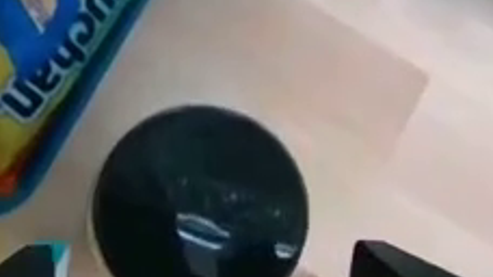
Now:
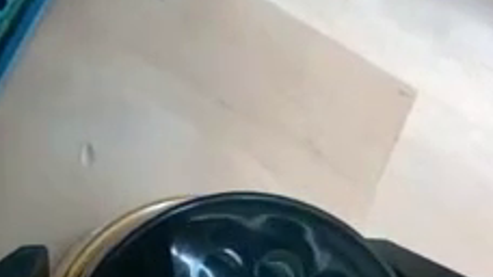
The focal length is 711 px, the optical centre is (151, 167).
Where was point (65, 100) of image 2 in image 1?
[152, 74]
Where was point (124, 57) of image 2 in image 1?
[197, 43]
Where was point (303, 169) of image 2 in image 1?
[333, 133]
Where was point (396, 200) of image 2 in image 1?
[407, 160]
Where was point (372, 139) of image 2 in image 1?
[390, 112]
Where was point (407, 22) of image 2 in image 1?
[424, 20]
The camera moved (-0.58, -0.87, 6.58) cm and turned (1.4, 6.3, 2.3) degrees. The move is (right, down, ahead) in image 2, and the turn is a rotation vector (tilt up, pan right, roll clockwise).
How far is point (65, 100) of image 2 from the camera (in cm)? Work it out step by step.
Match in image 1: (152, 74)
Lens distortion: small
Without the rotation = (152, 74) rotated by (-1.4, -6.3, -2.3) degrees = (70, 93)
Parallax in y = 93 − 100 = -7 px, too small to triangulate
Depth by eye ≈ 19.3 cm
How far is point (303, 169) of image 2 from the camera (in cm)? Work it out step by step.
Match in image 1: (333, 133)
Lens distortion: small
Without the rotation = (333, 133) rotated by (-1.4, -6.3, -2.3) degrees = (250, 145)
Parallax in x = 250 − 303 = -53 px
Pixels from centre = 250 − 151 = 99 px
Depth = (focal length × move right − pixels from centre × move ahead) / parallax = (711 × (-0.58) − 99 × 6.58) / (-53) = (-412.38 − 651.42) / (-53) = -1063.8 / (-53) = 20.1 cm
